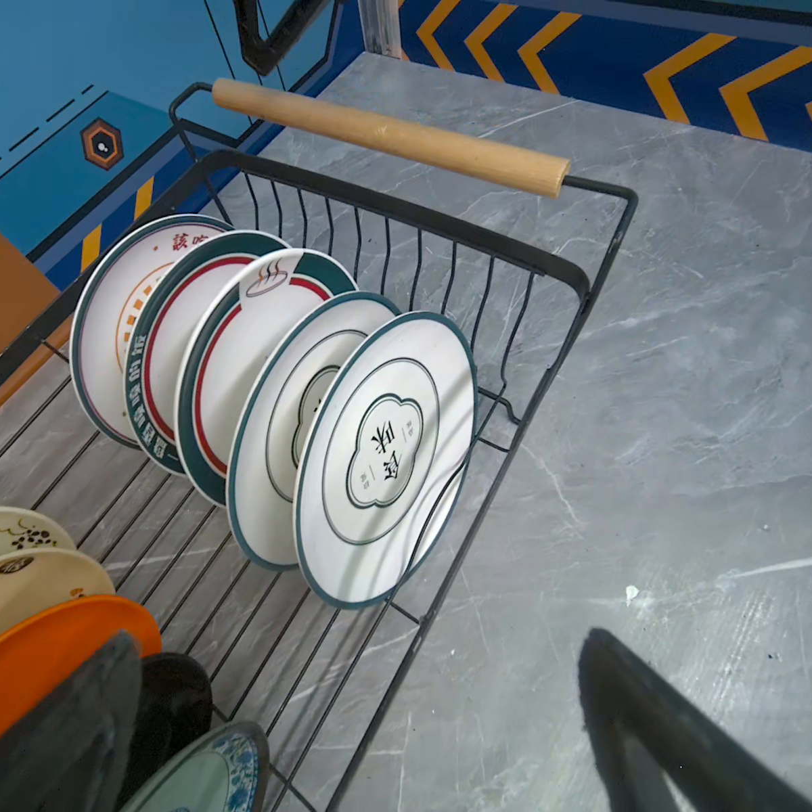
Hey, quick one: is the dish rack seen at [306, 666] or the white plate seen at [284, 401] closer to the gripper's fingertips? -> the white plate
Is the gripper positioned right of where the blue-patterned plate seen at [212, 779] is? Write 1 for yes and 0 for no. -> 1
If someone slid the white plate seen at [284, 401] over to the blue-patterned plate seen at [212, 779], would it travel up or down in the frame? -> down
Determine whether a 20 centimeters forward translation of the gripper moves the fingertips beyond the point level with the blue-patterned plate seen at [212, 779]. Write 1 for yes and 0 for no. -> 1
